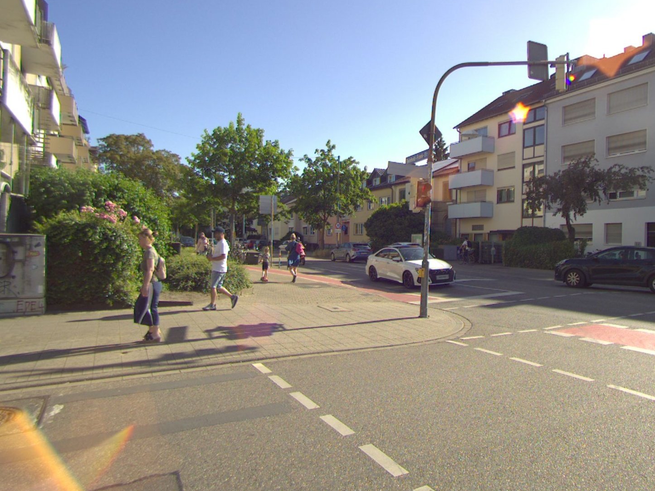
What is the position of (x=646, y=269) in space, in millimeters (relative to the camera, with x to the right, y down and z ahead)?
(10399, 753, 13738)

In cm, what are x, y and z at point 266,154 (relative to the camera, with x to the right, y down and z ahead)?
(-419, -605, 3144)

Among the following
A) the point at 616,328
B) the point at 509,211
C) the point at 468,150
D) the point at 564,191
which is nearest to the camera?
the point at 616,328

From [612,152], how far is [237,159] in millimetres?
25479

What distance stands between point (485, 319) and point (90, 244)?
799 centimetres

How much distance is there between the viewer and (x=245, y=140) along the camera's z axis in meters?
32.3

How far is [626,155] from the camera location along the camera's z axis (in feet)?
89.4

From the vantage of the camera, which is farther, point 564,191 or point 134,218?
point 564,191

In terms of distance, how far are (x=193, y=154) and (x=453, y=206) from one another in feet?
75.1

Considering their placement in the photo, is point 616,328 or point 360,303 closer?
point 616,328

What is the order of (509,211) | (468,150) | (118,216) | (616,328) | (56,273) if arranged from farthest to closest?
(468,150) > (509,211) > (118,216) > (56,273) > (616,328)

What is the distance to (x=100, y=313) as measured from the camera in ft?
27.8

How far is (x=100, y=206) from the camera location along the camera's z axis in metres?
9.86

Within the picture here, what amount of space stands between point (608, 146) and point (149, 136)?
193 ft

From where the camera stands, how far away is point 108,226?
9302 millimetres

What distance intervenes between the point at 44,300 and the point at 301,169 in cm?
3559

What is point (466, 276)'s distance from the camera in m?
17.5

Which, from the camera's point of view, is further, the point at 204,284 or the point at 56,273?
the point at 204,284

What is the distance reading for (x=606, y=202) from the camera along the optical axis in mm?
28451

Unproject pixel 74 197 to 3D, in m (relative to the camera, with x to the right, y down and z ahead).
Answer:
(-5.45, -1.00, 10.17)

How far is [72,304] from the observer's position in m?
9.13

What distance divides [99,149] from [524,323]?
63.5 metres

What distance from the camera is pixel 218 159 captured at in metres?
31.4
